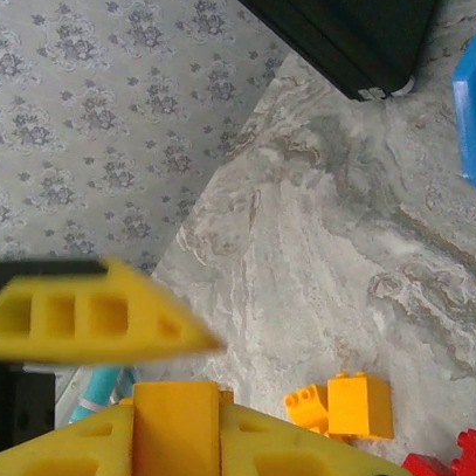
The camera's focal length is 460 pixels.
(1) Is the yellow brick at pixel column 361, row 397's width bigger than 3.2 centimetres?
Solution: Yes
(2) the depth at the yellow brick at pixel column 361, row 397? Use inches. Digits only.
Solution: 12.5
